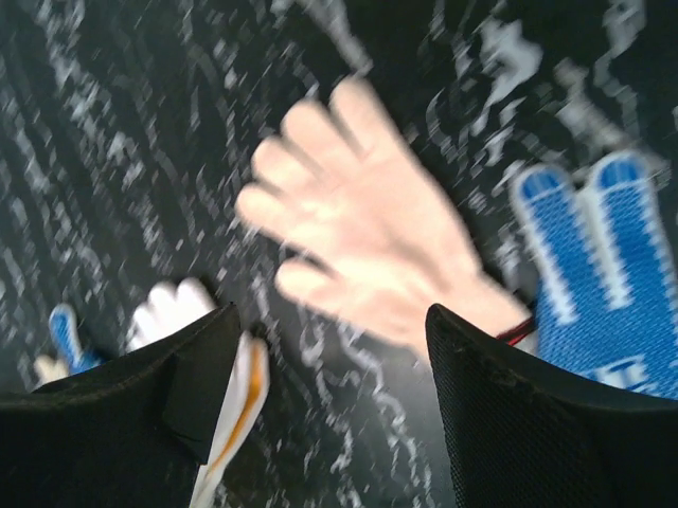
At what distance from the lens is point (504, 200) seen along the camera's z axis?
24.4cm

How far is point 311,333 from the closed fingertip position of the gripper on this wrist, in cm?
18.5

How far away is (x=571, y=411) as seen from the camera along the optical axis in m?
0.059

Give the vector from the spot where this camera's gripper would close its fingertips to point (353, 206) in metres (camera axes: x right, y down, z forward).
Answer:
(0.011, -0.054, 0.128)

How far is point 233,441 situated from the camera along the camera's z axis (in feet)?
1.068

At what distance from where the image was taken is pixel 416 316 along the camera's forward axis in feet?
0.909

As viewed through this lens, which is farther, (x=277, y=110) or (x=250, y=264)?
(x=250, y=264)

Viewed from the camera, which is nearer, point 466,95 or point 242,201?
point 466,95

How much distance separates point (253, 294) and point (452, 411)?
0.248 m

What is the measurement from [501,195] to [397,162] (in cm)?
6.5

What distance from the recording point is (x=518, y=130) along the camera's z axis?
23.1cm

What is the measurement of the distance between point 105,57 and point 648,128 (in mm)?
388

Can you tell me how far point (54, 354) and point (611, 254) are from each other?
1.879 ft

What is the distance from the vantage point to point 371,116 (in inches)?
10.15

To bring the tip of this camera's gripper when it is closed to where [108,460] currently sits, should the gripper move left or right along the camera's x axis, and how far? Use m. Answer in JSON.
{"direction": "left", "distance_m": 0.034}

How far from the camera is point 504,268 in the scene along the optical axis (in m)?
0.254

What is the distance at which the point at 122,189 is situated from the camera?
373 mm

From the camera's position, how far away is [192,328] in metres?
0.115

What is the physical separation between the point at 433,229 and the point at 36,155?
40.1cm

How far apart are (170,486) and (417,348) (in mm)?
217

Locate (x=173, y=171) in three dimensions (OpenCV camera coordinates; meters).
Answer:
(-0.138, -0.072, 0.343)

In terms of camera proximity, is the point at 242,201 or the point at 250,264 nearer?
the point at 242,201

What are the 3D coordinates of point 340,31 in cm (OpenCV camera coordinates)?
(0.0, -14.2, 25.7)

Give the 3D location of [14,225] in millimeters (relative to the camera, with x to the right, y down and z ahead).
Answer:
(-363, -36, 459)

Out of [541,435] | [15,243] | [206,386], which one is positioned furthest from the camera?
[15,243]

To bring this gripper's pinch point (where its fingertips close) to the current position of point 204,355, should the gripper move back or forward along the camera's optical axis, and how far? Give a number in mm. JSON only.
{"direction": "back", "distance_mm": 38}

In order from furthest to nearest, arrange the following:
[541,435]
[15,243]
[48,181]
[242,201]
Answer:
1. [15,243]
2. [48,181]
3. [242,201]
4. [541,435]
